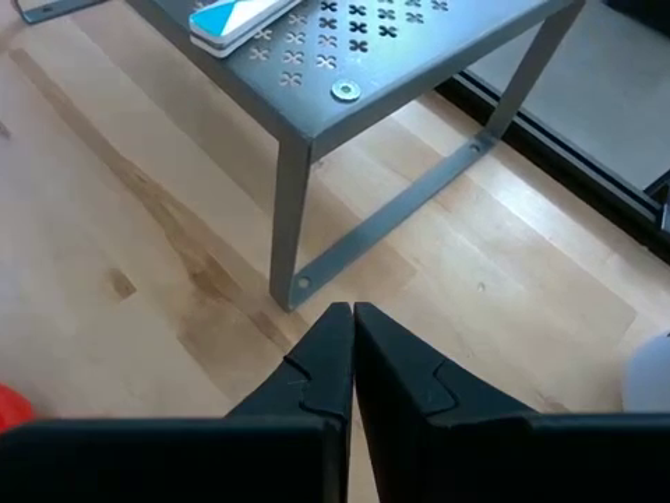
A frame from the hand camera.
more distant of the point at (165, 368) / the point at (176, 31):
point at (165, 368)
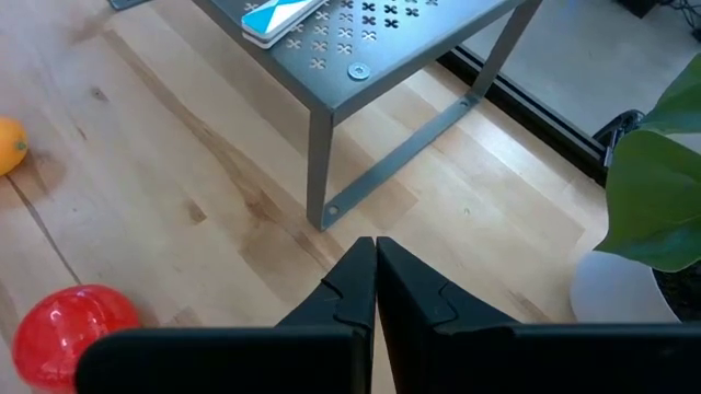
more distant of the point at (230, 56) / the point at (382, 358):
point at (230, 56)
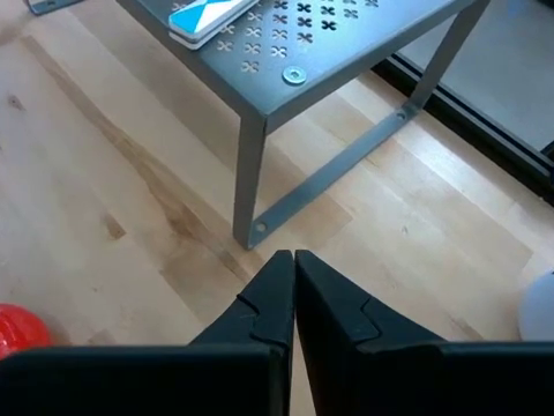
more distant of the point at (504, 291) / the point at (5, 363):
point at (504, 291)
